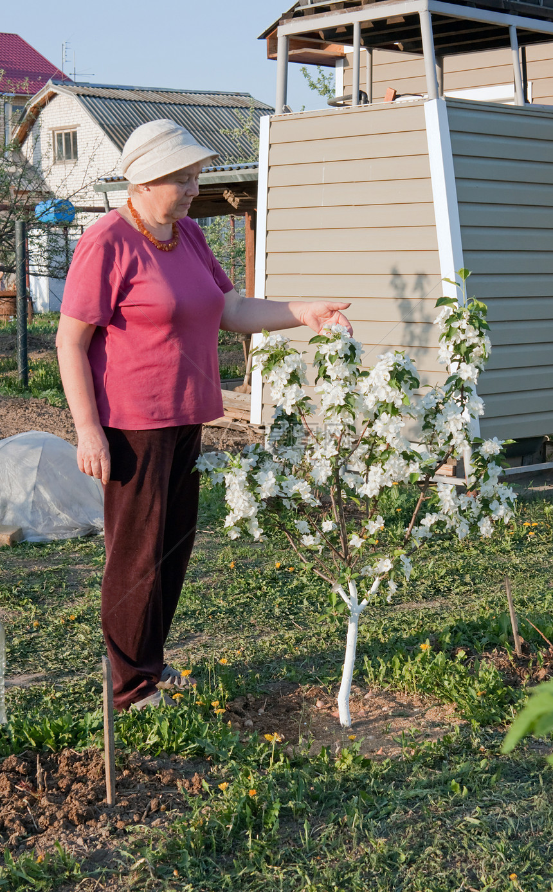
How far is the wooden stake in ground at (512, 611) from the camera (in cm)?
332.8
